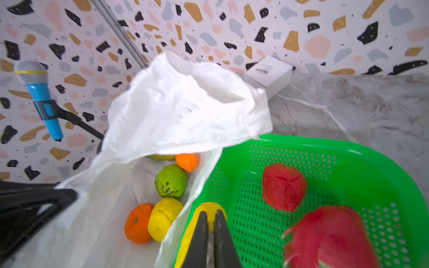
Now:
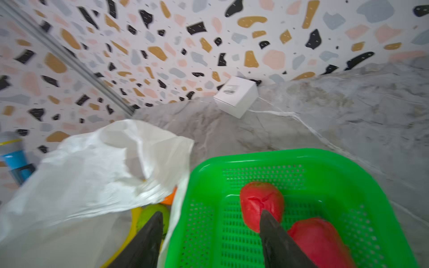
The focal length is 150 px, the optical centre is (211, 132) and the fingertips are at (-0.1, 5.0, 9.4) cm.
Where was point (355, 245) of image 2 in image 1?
[371, 236]
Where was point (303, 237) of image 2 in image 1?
[330, 219]
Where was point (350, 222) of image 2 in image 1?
[371, 217]
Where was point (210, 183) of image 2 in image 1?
[233, 155]
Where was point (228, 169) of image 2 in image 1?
[257, 145]
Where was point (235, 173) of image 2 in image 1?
[262, 151]
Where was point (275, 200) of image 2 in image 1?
[301, 184]
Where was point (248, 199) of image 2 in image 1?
[274, 177]
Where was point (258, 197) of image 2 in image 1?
[285, 177]
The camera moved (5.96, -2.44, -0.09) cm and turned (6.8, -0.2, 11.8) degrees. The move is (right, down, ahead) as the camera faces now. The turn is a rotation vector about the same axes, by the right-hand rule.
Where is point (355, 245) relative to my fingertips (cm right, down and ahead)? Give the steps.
Same point in image 1: (371, 236)
Lens distortion: small
Without the rotation = (371, 236) rotated by (-6.8, 0.2, -11.8) degrees = (407, 225)
Shift in x = 407 - 355 = 52 px
Pixels from centre = 407 - 211 = 196 px
Depth = (focal length * move right - pixels from centre * move ahead) / shift = (150 * 5.96 - 196 * (-0.09)) / 52 = (894 - (-17.64)) / 52 = 911.64 / 52 = 17.5 cm
Right of the camera ~ 16.9 cm
Down from the camera ~ 12.3 cm
From the fingertips = (right, down, depth) - fingertips = (16.9, 12.3, 17.5) - (-0.1, 5.0, 9.4) = (17.0, 7.3, 8.1) cm
Would the fingertips close on that exact spot? no
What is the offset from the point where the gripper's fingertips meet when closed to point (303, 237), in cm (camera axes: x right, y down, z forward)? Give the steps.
Same point in image 1: (330, 219)
Lens distortion: small
Without the rotation = (330, 219) rotated by (-6.8, 0.2, -11.8) degrees = (358, 216)
Shift in x = 358 - 303 = 55 px
Pixels from centre = 358 - 211 = 147 px
Depth = (focal length * move right - pixels from centre * move ahead) / shift = (150 * 5.96 - 147 * (-0.09)) / 55 = (894 - (-13.23)) / 55 = 907.23 / 55 = 16.5 cm
Right of the camera ~ 10.2 cm
Down from the camera ~ 10.8 cm
From the fingertips = (right, down, depth) - fingertips = (10.2, 10.8, 16.5) - (-0.1, 5.0, 9.4) = (10.3, 5.8, 7.1) cm
Would the fingertips close on that exact spot? no
